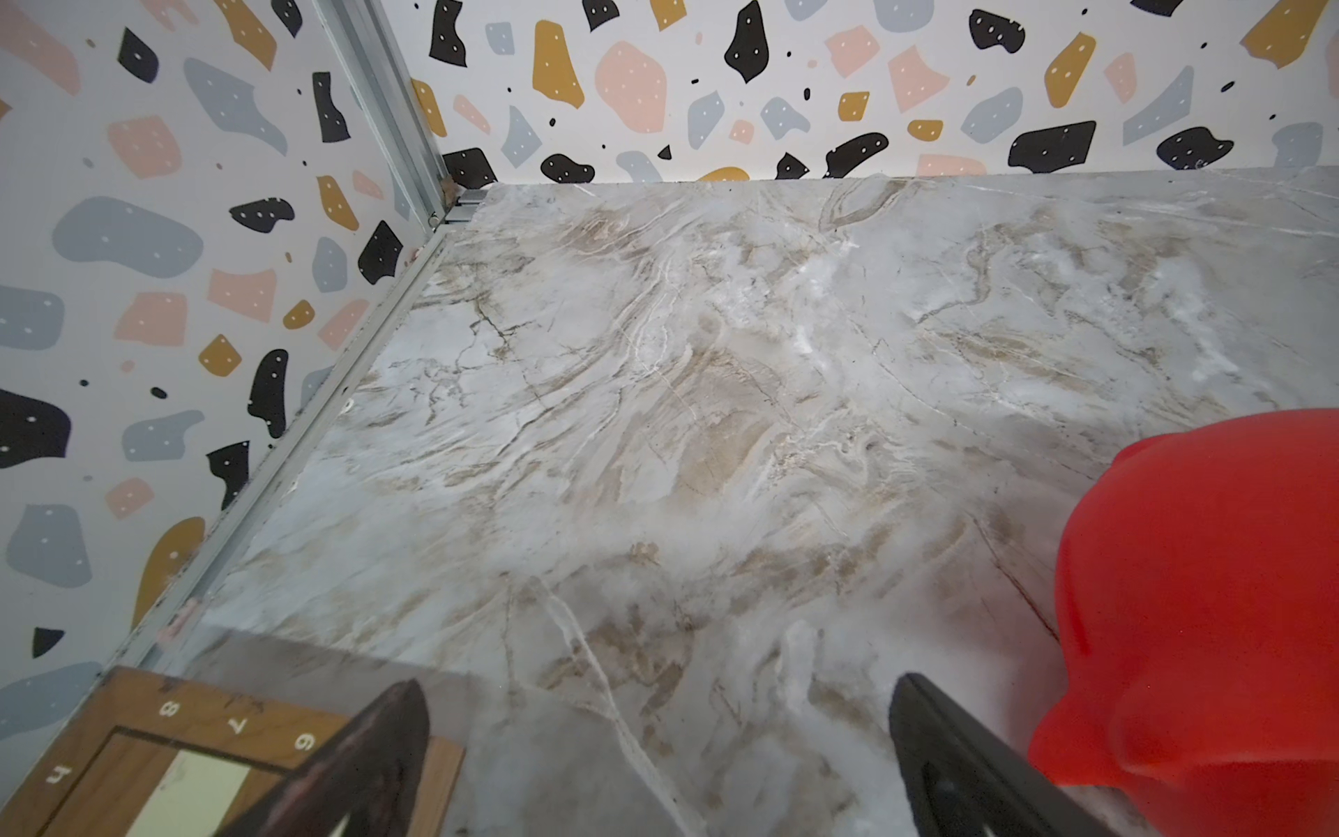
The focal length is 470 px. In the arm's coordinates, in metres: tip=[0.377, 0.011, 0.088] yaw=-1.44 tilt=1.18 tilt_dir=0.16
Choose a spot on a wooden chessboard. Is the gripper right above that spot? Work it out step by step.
Wooden chessboard: pixel (169, 751)
Going straight down, the gripper lands at: (679, 767)
Error right in the picture: about -0.154 m
Error up in the picture: about 0.002 m
Picture right, in the arm's axes = (cos(yaw), sin(yaw)) = (cos(-1.44), sin(-1.44)) = (0.130, -0.991)
Picture up, in the arm's axes = (-sin(yaw), cos(yaw)) = (0.991, 0.130)
Move = error right * picture right + error up * picture up = -0.154 * (0.130, -0.991) + 0.002 * (0.991, 0.130) = (-0.018, 0.153) m
New position = tip + move = (0.377, 0.011) + (-0.018, 0.153) = (0.359, 0.164) m
Length of the move = sqrt((-0.018)^2 + 0.153^2) = 0.154 m
Lined up (within 0.02 m)? 0.154 >= 0.02, so no
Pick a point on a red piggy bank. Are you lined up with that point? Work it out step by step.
Red piggy bank: pixel (1197, 573)
Going straight down, the gripper lands at: (679, 767)
Error right in the picture: about 0.121 m
Error up in the picture: about 0.022 m
Picture right, in the arm's axes = (cos(yaw), sin(yaw)) = (cos(-1.44), sin(-1.44)) = (0.130, -0.991)
Picture up, in the arm's axes = (-sin(yaw), cos(yaw)) = (0.991, 0.130)
Move = error right * picture right + error up * picture up = 0.121 * (0.130, -0.991) + 0.022 * (0.991, 0.130) = (0.038, -0.117) m
New position = tip + move = (0.377, 0.011) + (0.038, -0.117) = (0.415, -0.106) m
Length of the move = sqrt(0.038^2 + (-0.117)^2) = 0.123 m
Lined up (within 0.02 m)? 0.123 >= 0.02, so no
